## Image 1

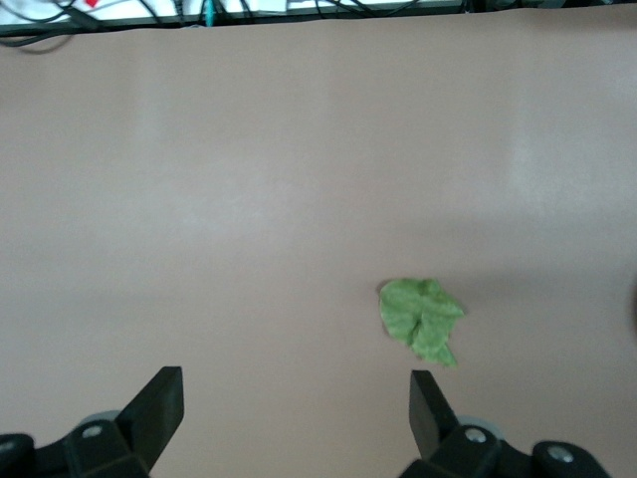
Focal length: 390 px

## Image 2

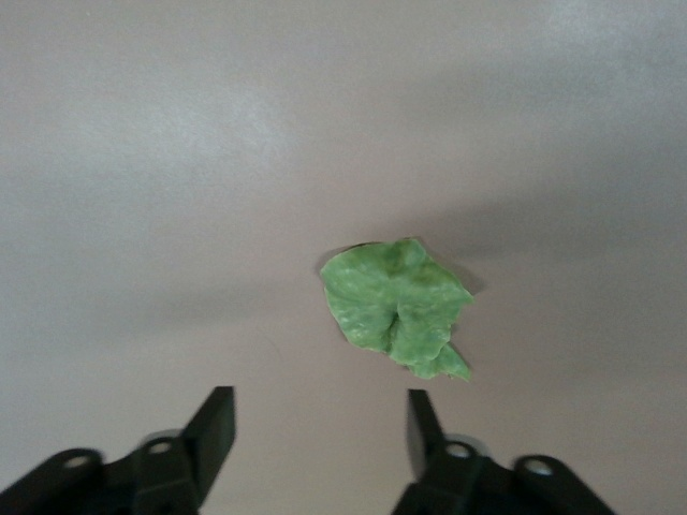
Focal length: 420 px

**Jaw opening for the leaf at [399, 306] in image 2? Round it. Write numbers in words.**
Ten centimetres.

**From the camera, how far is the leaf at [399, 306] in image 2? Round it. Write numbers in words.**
Thirty-one centimetres.

